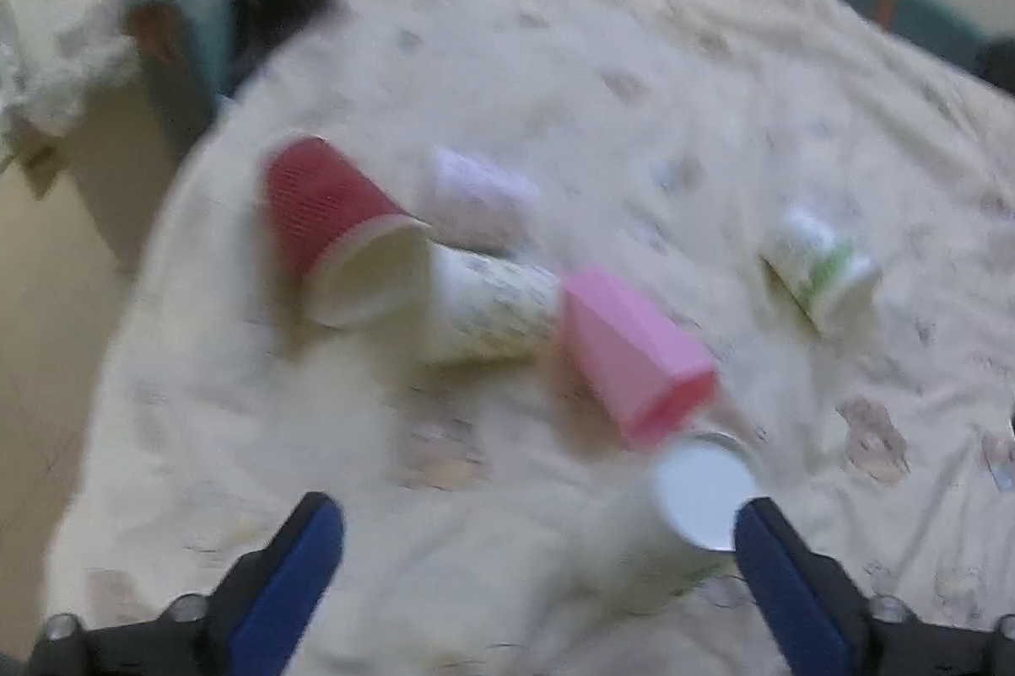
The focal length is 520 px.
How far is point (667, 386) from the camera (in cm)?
24.9
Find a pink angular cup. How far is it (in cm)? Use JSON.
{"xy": [648, 371], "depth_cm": 25.7}
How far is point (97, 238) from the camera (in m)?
1.046
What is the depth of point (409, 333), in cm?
32.1
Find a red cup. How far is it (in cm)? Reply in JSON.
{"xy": [357, 249], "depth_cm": 27.1}
